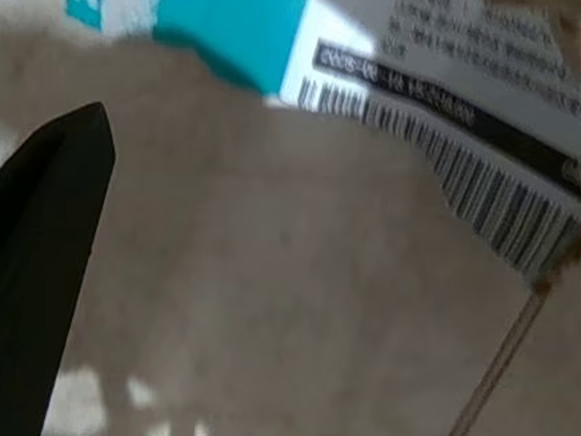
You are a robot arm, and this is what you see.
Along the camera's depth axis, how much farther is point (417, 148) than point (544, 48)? 2.8 cm
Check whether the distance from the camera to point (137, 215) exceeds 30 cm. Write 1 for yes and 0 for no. 0
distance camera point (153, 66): 16.4 cm
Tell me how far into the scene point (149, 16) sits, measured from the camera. 15.9 cm
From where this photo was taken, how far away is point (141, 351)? 18.6 cm
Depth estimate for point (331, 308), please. 16.7 cm
